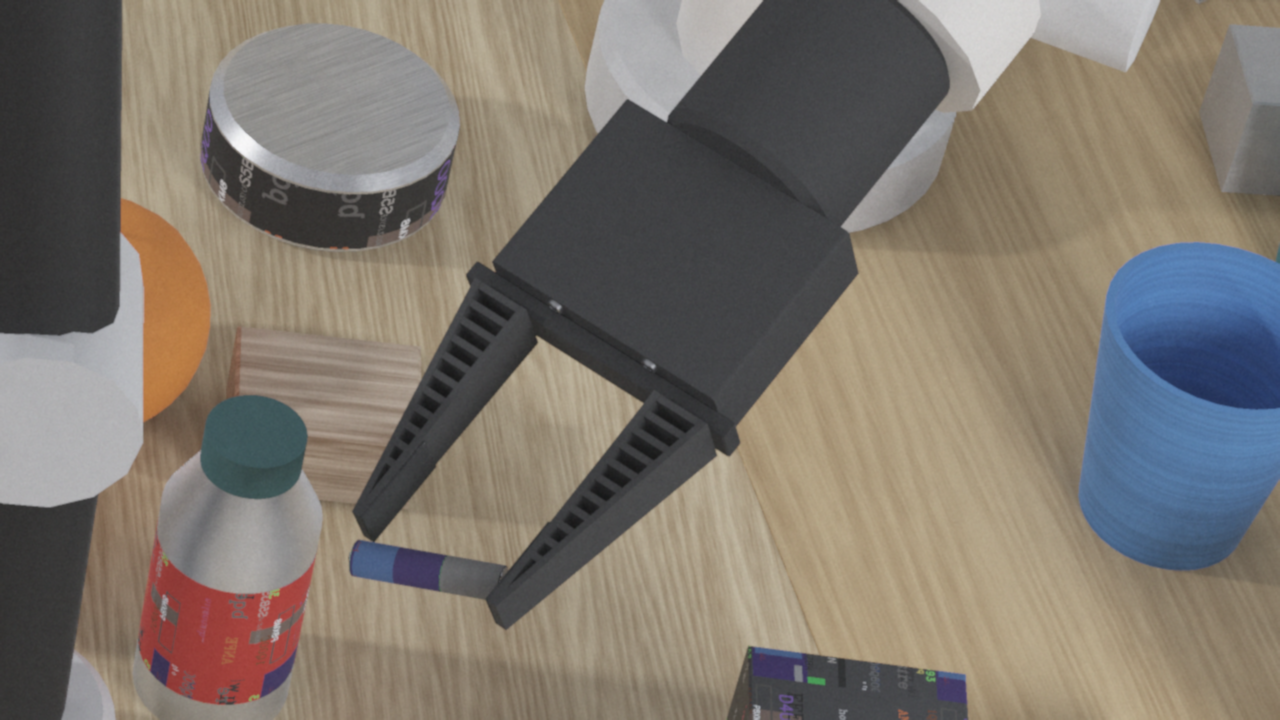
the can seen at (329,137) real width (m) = 0.08
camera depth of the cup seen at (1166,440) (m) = 1.56
